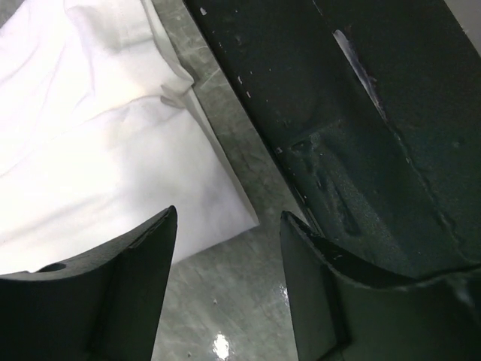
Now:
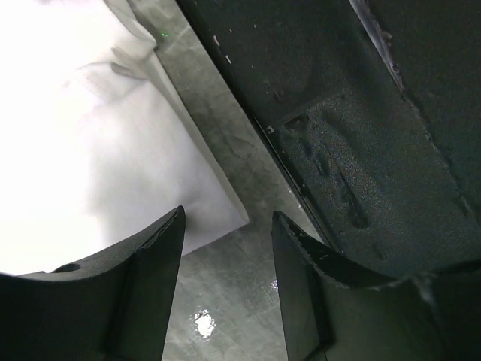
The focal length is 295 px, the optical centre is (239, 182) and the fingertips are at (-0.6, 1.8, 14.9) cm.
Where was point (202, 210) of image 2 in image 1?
[220, 212]
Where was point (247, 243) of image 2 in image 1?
[257, 243]
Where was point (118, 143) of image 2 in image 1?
[159, 156]
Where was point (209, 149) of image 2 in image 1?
[229, 163]
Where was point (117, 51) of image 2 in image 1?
[165, 87]
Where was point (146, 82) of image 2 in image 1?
[185, 110]
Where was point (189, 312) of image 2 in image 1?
[205, 301]
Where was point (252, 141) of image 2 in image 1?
[264, 158]
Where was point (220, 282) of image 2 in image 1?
[233, 276]
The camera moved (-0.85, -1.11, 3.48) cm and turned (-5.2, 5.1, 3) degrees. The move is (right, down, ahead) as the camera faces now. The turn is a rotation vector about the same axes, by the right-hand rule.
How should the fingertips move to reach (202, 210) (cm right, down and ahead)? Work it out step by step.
Match in image 1: (220, 212)
Lens distortion: small
Corrected for the turn = (220, 212) rotated by (5.2, -5.1, -3) degrees = (194, 187)
Shift in y = 187 − 210 = -23 px
Pixels from centre = 187 − 182 = 5 px
Depth = (focal length × move down − pixels from centre × move ahead) ÷ shift = (295 × (-1.11) − 5 × 3.48) ÷ (-23) = (-327.45 − 17.4) ÷ (-23) = -344.85 ÷ (-23) = 15.0 cm
Right of the camera = (x − centre x) × depth ÷ focal length = (202 − 239) × 15.0 ÷ 295 = -1.9 cm
Down from the camera = (y − centre y) × depth ÷ focal length = (210 − 182) × 15.0 ÷ 295 = 1.4 cm
From the fingertips = (right, down, depth) − fingertips = (-1.9, 1.4, 15.0) − (-0.6, 1.8, 14.9) = (-1.3, -0.4, 0.1) cm
Between the fingers? yes
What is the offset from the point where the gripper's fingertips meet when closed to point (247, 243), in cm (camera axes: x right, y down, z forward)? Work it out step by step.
Match in image 1: (257, 243)
Lens distortion: small
Corrected for the turn = (257, 243) rotated by (5.2, -5.1, -3) degrees = (233, 215)
Shift in y = 215 − 243 = -28 px
Pixels from centre = 215 − 182 = 33 px
Depth = (focal length × move down − pixels from centre × move ahead) ÷ shift = (295 × (-1.11) − 33 × 3.48) ÷ (-28) = (-327.45 − 114.84) ÷ (-28) = -442.29 ÷ (-28) = 15.8 cm
Right of the camera = (x − centre x) × depth ÷ focal length = (247 − 239) × 15.8 ÷ 295 = 0.4 cm
Down from the camera = (y − centre y) × depth ÷ focal length = (243 − 182) × 15.8 ÷ 295 = 3.3 cm
From the fingertips = (right, down, depth) − fingertips = (0.4, 3.3, 15.8) − (-0.6, 1.8, 14.9) = (1.0, 1.5, 0.9) cm
Between the fingers? maybe
